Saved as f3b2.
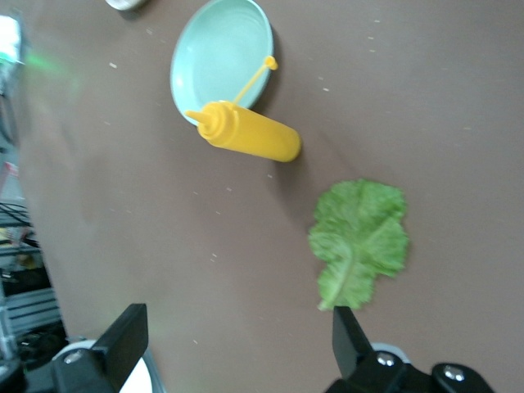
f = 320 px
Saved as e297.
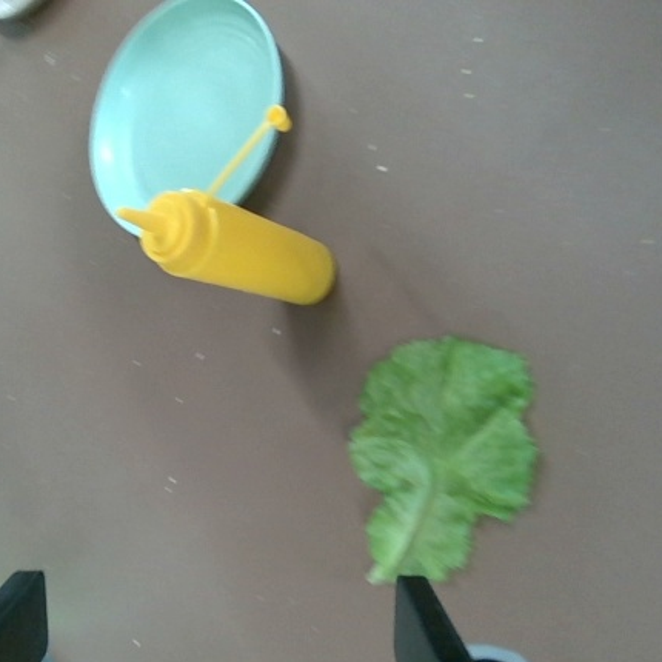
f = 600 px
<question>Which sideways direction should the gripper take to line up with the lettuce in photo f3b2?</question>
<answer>right</answer>
